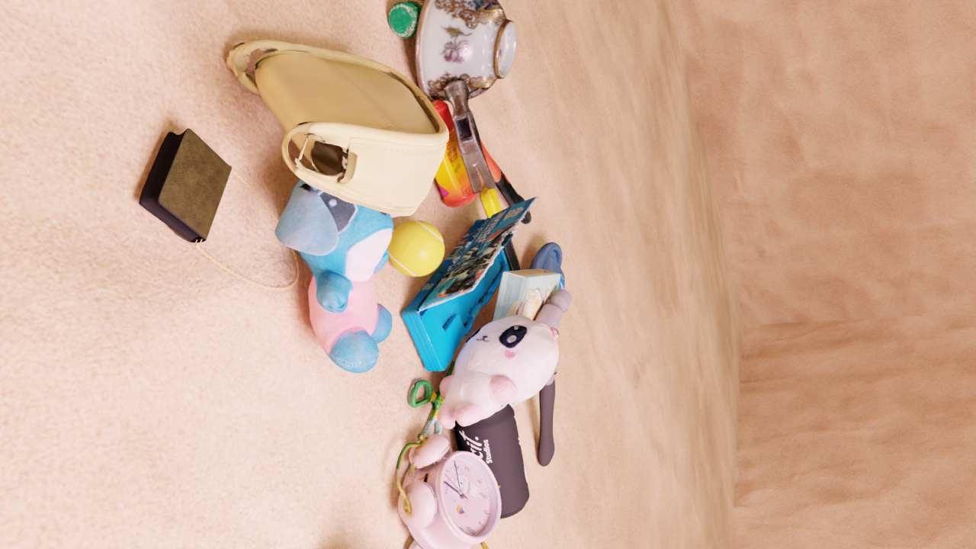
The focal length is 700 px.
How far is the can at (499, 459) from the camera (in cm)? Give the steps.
Opposite edges: (481, 420), (517, 513)
True size across the view ≈ 12.9 cm
Size in pixels = sqrt((517 - 481)^2 + (513 - 420)^2) = 100 px
Depth = focal length * true size / size in pixels = 700 * 12.9 / 100 = 90.3 cm
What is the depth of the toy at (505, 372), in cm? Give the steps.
Opposite edges: (439, 390), (557, 338)
True size across the view ≈ 15.7 cm
Size in pixels = sqrt((557 - 439)^2 + (390 - 338)^2) = 129 px
Depth = focal length * true size / size in pixels = 700 * 15.7 / 129 = 85.2 cm
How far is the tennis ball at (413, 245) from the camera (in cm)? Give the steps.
Opposite edges: (387, 249), (445, 249)
True size across the view ≈ 6.6 cm
Size in pixels = 445 - 387 = 58 px
Depth = focal length * true size / size in pixels = 700 * 6.6 / 58 = 79.7 cm
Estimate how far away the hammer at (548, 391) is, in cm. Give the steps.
Opposite edges: (558, 289), (539, 463)
True size across the view ≈ 26.4 cm
Size in pixels = sqrt((558 - 539)^2 + (463 - 289)^2) = 175 px
Depth = focal length * true size / size in pixels = 700 * 26.4 / 175 = 105.6 cm
